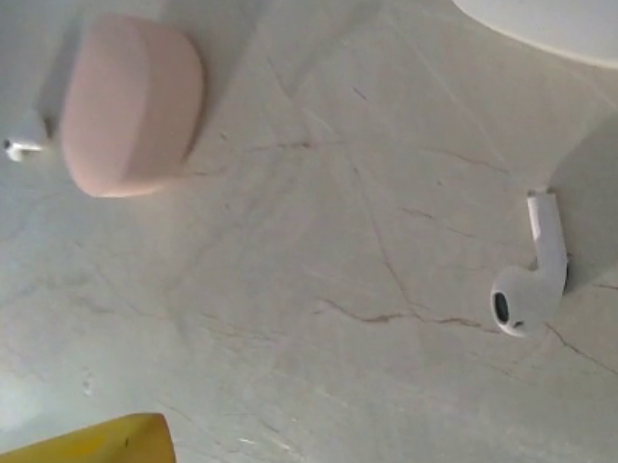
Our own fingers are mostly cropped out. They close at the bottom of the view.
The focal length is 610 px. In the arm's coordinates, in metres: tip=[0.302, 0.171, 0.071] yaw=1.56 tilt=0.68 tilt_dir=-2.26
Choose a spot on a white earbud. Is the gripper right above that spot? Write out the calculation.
White earbud: at (524, 294)
Where the gripper would land: (533, 350)
Error right in the image ≈ 0.002 m
Error up in the image ≈ 0.015 m
Image right, in the arm's axes = (cos(yaw), sin(yaw)) = (cos(1.56), sin(1.56)) = (0.011, 1.000)
Image up, in the arm's axes = (-sin(yaw), cos(yaw)) = (-1.000, 0.011)
Move = error right × image right + error up × image up = 0.002 × (0.011, 1.000) + 0.015 × (-1.000, 0.011) = (-0.015, 0.002) m
Target = tip + move = (0.302, 0.171) + (-0.015, 0.002) = (0.287, 0.173) m
Length of the move = √((-0.015)² + 0.002²) = 0.015 m
Lined up (within 0.02 m)? 0.015 < 0.02, so yes
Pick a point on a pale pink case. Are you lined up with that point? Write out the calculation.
Pale pink case: at (137, 81)
Where the gripper would land: (533, 350)
Error right in the image ≈ -0.112 m
Error up in the image ≈ 0.071 m
Image right, in the arm's axes = (cos(yaw), sin(yaw)) = (cos(1.56), sin(1.56)) = (0.011, 1.000)
Image up, in the arm's axes = (-sin(yaw), cos(yaw)) = (-1.000, 0.011)
Move = error right × image right + error up × image up = -0.112 × (0.011, 1.000) + 0.071 × (-1.000, 0.011) = (-0.072, -0.111) m
Target = tip + move = (0.302, 0.171) + (-0.072, -0.111) = (0.230, 0.060) m
Length of the move = √((-0.072)² + (-0.111)²) = 0.132 m
Lined up (within 0.02 m)? 0.132 ≥ 0.02, so no
